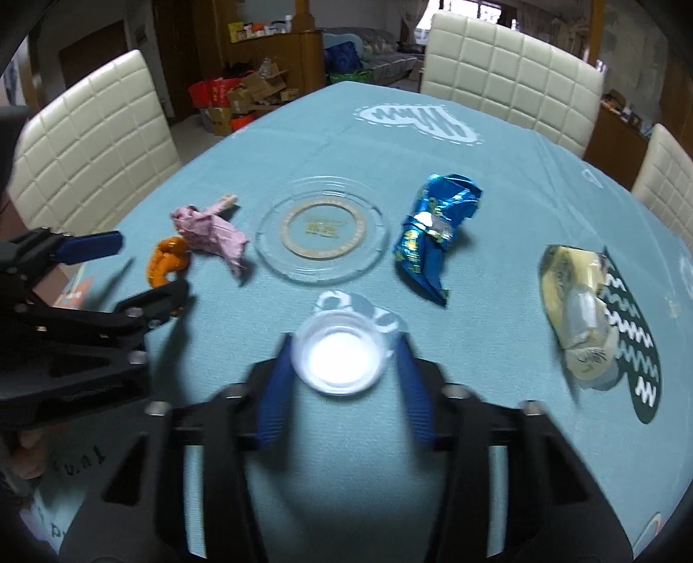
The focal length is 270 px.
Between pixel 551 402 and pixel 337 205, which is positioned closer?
pixel 551 402

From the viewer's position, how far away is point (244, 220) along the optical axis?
0.18m

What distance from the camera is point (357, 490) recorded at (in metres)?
0.09

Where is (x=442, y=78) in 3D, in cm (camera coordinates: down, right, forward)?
(-41.5, 20.2, 41.5)

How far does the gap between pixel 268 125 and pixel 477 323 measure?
315mm

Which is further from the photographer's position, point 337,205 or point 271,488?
point 337,205

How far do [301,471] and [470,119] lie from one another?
44.6cm

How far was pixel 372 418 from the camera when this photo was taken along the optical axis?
4.20 inches

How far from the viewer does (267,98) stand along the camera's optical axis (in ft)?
5.71

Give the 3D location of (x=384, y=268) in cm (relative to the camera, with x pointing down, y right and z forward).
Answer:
(-0.6, 2.3, 15.5)

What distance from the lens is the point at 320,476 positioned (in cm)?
9.1

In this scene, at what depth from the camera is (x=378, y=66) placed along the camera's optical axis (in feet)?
7.86

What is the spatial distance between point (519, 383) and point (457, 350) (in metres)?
0.04

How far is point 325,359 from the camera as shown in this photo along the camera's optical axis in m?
0.12

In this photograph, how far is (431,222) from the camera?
14.1cm

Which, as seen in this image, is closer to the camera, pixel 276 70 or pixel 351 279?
pixel 351 279

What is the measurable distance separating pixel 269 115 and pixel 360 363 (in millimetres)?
349
